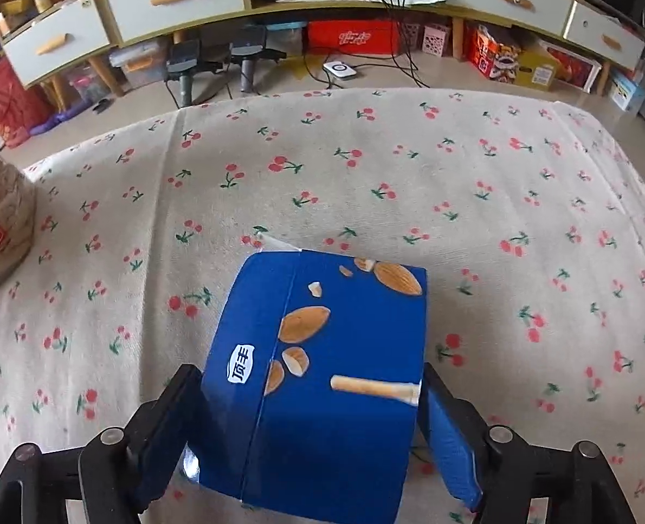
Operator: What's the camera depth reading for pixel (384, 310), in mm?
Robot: 106 millimeters
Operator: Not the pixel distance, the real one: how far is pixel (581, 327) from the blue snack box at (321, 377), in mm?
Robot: 130 millimeters
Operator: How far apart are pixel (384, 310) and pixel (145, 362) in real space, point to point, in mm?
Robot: 94 millimeters
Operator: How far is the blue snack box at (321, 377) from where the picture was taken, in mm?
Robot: 93 millimeters
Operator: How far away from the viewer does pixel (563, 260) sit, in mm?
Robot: 142 millimeters
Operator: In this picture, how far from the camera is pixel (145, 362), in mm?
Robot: 116 millimeters
